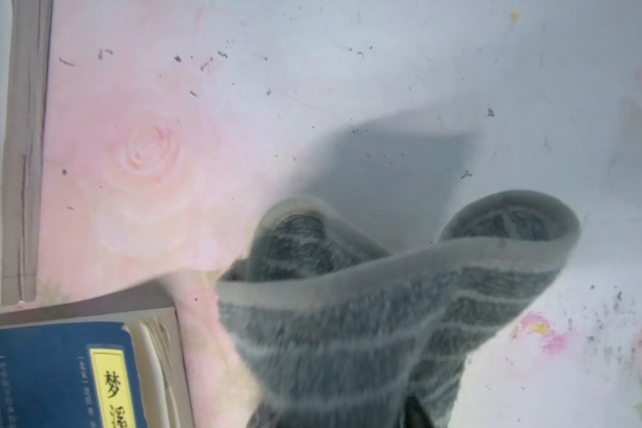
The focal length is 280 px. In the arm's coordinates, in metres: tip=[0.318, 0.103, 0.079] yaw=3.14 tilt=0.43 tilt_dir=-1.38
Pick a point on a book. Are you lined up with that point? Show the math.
Book: pixel (57, 401)
Spot straight below the gripper: (353, 334)
Error right in the picture ≈ -0.169 m
Error up in the picture ≈ -0.035 m
Picture right, in the arm's axes = (cos(yaw), sin(yaw)) = (cos(3.14), sin(3.14)) = (-1.000, 0.002)
Picture up, in the arm's axes = (-sin(yaw), cos(yaw)) = (-0.002, -1.000)
Move = error right · picture right + error up · picture up = -0.169 · (-1.000, 0.002) + (-0.035) · (-0.002, -1.000) = (0.169, 0.035) m
Goal = tip + move = (0.318, 0.103) + (0.169, 0.035) = (0.487, 0.138) m
Length of the move = √(0.169² + 0.035²) = 0.173 m
Lined up (within 0.02 m)? 0.173 ≥ 0.02, so no
